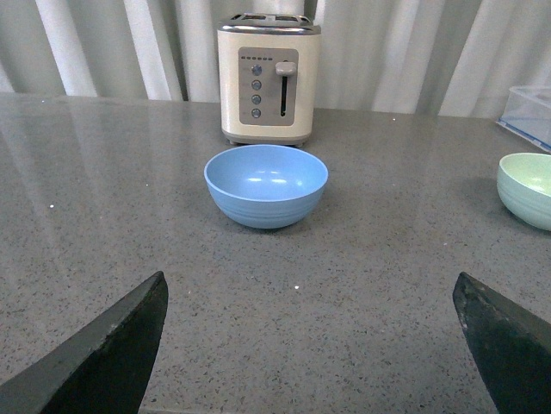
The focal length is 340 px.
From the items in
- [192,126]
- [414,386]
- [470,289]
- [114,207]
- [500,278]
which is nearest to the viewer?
[470,289]

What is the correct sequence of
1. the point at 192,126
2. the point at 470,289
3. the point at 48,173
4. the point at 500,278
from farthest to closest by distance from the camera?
the point at 192,126 → the point at 48,173 → the point at 500,278 → the point at 470,289

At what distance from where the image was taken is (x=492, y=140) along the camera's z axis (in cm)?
67.0

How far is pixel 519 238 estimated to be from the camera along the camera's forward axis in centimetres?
39.8

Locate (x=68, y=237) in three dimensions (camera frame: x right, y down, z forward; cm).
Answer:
(-22.2, 2.7, 36.6)

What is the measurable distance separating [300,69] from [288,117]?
0.245 ft

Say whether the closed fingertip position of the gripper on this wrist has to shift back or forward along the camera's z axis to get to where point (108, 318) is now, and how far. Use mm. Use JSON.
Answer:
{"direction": "back", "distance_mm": 25}

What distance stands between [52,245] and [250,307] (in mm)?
223

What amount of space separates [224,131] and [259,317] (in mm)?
377

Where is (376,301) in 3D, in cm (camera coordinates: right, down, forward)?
(9.1, 8.0, 30.8)

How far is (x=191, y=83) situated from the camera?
782 mm

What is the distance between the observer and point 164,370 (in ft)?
0.80

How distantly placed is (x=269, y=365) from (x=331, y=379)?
0.149 feet

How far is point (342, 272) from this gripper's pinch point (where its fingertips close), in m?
0.24

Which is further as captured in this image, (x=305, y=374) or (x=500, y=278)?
(x=500, y=278)

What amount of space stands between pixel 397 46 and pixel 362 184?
0.38 meters

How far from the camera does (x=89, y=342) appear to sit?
7.0 centimetres

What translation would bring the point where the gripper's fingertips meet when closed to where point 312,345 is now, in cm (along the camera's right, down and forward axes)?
(2.0, 8.2, 16.5)

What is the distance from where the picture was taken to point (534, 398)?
0.07 metres

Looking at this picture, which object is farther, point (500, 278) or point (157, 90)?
point (157, 90)

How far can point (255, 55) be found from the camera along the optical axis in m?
0.50

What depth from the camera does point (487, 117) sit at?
2.589ft

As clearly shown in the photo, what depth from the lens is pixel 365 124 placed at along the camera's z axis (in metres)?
0.72

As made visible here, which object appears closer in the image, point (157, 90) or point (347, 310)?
point (347, 310)

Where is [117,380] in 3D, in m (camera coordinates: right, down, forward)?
(-0.034, 0.037, 0.074)

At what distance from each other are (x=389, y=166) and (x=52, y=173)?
50.1cm

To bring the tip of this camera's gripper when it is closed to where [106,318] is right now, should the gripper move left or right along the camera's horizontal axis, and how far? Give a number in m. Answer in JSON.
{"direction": "left", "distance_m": 0.047}
